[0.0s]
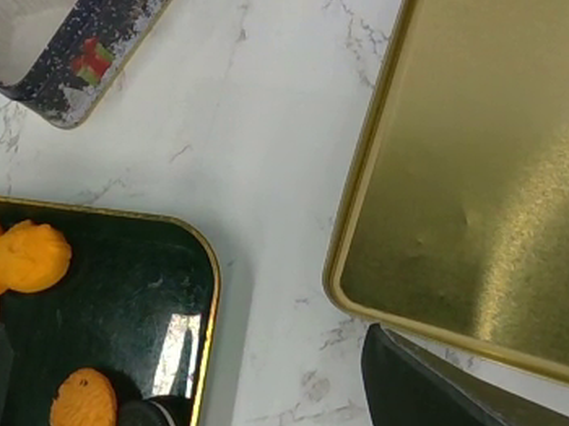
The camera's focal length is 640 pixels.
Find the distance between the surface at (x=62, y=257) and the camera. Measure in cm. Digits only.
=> 29.8
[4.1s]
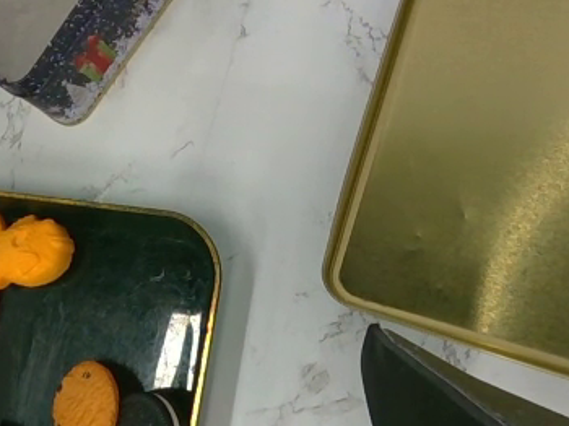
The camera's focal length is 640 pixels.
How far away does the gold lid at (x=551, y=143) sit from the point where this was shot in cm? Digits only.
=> 28.3
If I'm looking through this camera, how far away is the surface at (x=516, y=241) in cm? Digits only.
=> 27.7
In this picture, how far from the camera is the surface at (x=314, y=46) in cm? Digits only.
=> 31.8
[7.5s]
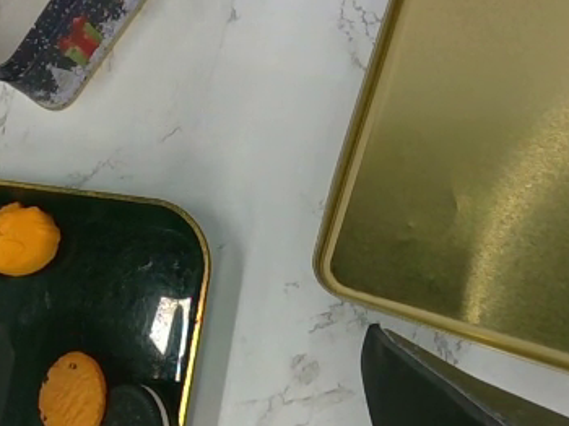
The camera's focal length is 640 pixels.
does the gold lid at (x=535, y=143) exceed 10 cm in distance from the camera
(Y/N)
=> Y.
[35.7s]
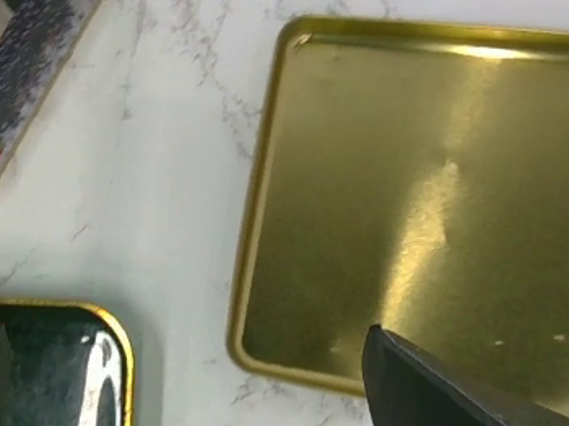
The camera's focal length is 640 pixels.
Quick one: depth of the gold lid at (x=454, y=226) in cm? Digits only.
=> 30.6
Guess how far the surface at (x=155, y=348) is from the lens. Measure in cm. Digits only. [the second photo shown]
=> 29.6
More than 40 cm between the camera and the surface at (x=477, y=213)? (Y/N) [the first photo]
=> N.
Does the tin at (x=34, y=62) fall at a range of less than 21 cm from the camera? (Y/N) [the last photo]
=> N.
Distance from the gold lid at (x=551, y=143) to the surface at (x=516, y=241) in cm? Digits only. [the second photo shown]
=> 4.3
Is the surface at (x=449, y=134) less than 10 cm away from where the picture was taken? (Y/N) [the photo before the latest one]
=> N.
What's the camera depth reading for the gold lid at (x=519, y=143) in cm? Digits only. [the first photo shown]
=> 28.2
